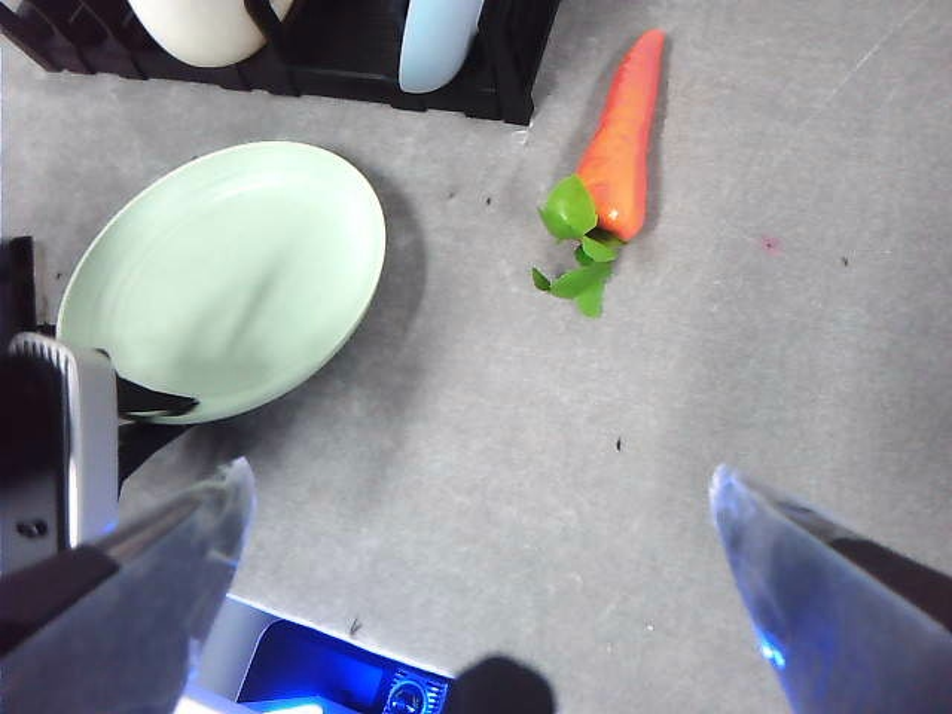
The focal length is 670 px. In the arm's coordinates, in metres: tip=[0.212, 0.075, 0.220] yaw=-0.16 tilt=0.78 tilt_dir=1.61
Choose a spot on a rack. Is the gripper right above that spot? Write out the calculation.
Rack: pixel (344, 67)
Going straight down, the gripper lands at: (568, 570)
Error right in the picture ~ -0.130 m
Error up in the picture ~ 0.307 m
Picture right, in the arm's axes = (cos(yaw), sin(yaw)) = (cos(-0.16), sin(-0.16)) = (0.987, -0.159)
Picture up, in the arm's axes = (-sin(yaw), cos(yaw)) = (0.159, 0.987)
Move = error right * picture right + error up * picture up = -0.130 * (0.987, -0.159) + 0.307 * (0.159, 0.987) = (-0.079, 0.324) m
New position = tip + move = (0.212, 0.075) + (-0.079, 0.324) = (0.133, 0.399) m
Distance to move = sqrt((-0.079)**2 + 0.324**2) = 0.333 m
Lined up (within 0.02 m)? 0.333 >= 0.02, so no
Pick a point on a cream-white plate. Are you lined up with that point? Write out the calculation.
Cream-white plate: pixel (201, 30)
Going straight down, the gripper lands at: (568, 570)
Error right in the picture ~ -0.185 m
Error up in the picture ~ 0.280 m
Picture right, in the arm's axes = (cos(yaw), sin(yaw)) = (cos(-0.16), sin(-0.16)) = (0.987, -0.159)
Picture up, in the arm's axes = (-sin(yaw), cos(yaw)) = (0.159, 0.987)
Move = error right * picture right + error up * picture up = -0.185 * (0.987, -0.159) + 0.280 * (0.159, 0.987) = (-0.138, 0.306) m
New position = tip + move = (0.212, 0.075) + (-0.138, 0.306) = (0.074, 0.381) m
Distance to move = sqrt((-0.138)**2 + 0.306**2) = 0.336 m
Lined up (within 0.02 m)? 0.336 >= 0.02, so no
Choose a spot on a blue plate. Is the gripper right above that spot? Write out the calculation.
Blue plate: pixel (435, 36)
Going straight down, the gripper lands at: (568, 570)
Error right in the picture ~ -0.045 m
Error up in the picture ~ 0.229 m
Picture right, in the arm's axes = (cos(yaw), sin(yaw)) = (cos(-0.16), sin(-0.16)) = (0.987, -0.159)
Picture up, in the arm's axes = (-sin(yaw), cos(yaw)) = (0.159, 0.987)
Move = error right * picture right + error up * picture up = -0.045 * (0.987, -0.159) + 0.229 * (0.159, 0.987) = (-0.008, 0.233) m
New position = tip + move = (0.212, 0.075) + (-0.008, 0.233) = (0.204, 0.308) m
Distance to move = sqrt((-0.008)**2 + 0.233**2) = 0.233 m
Lined up (within 0.02 m)? 0.233 >= 0.02, so no
